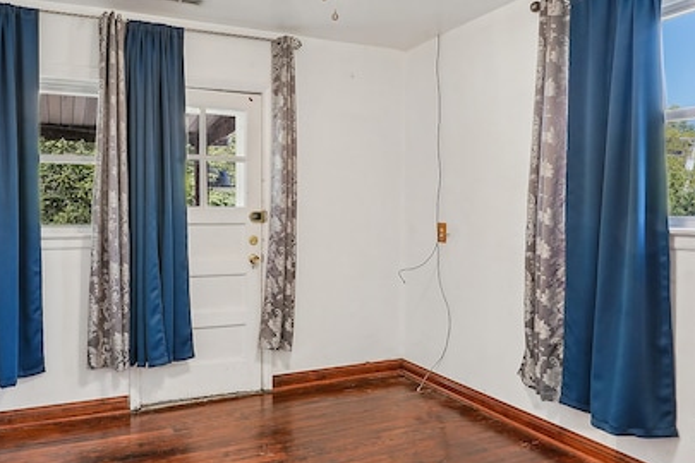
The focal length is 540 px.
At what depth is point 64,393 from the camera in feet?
10.4

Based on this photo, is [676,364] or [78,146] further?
[78,146]

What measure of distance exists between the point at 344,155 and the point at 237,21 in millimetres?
1221

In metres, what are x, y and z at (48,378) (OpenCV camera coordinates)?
(-1.83, 0.90, 3.12)

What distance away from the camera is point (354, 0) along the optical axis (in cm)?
327

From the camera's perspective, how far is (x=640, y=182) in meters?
2.61

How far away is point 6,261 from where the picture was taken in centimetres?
285

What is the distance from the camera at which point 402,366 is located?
171 inches

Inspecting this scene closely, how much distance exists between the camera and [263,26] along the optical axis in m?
3.70

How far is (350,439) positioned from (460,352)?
44.9 inches

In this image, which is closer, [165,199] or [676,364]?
[676,364]

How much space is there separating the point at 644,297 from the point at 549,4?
1.61 meters

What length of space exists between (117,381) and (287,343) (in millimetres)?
1152

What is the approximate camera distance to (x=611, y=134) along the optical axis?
2708mm

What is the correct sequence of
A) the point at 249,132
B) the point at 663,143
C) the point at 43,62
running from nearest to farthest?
the point at 663,143 → the point at 43,62 → the point at 249,132

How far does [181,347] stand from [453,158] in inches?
88.9

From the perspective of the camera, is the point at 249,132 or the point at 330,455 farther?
the point at 249,132

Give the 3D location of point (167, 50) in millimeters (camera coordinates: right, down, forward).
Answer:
(-1150, -1149, 3349)

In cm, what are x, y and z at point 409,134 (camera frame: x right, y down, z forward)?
(47, -76, 435)

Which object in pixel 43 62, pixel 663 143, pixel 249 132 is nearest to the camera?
pixel 663 143

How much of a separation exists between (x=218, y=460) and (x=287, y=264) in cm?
142

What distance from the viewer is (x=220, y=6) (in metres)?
3.28

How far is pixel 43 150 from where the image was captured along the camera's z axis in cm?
316
